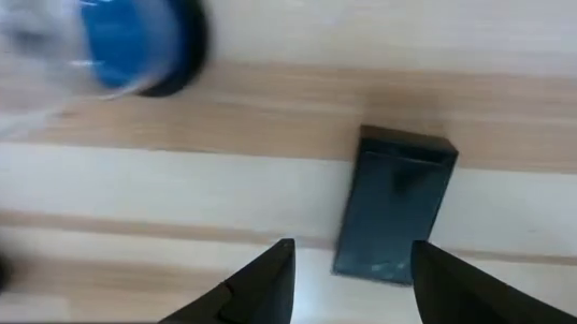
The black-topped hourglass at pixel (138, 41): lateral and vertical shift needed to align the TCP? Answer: 6.2cm left, then 6.2cm up
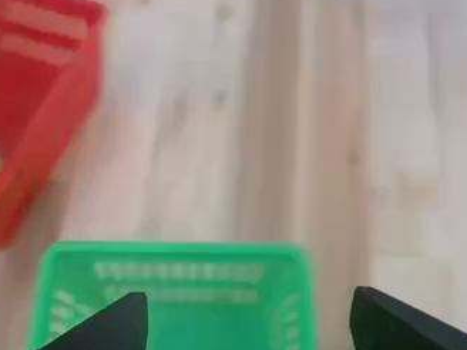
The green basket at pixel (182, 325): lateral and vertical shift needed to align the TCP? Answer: 2.6cm left, then 7.3cm down
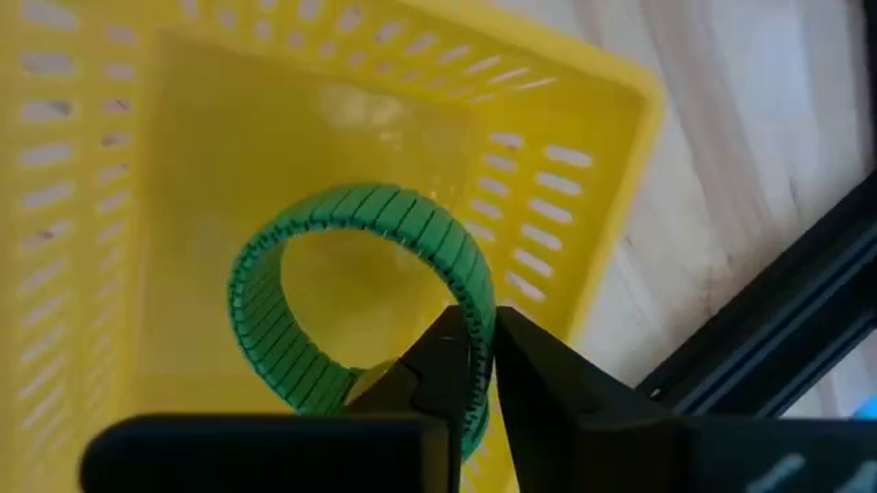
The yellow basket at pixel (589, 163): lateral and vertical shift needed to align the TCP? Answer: 2.4cm right, then 3.8cm up
